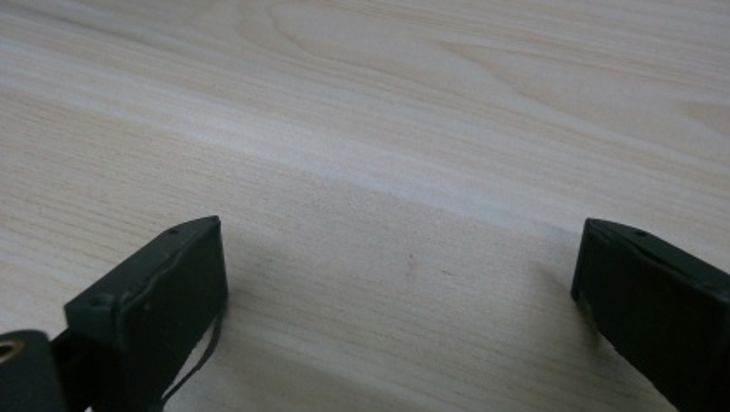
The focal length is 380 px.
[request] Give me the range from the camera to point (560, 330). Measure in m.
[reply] 0.095 metres
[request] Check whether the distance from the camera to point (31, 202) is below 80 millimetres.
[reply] no
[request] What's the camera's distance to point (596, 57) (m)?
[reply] 0.139 metres
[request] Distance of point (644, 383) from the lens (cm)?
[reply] 8.9 centimetres
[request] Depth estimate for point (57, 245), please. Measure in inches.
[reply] 4.1 inches
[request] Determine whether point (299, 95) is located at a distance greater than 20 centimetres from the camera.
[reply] no
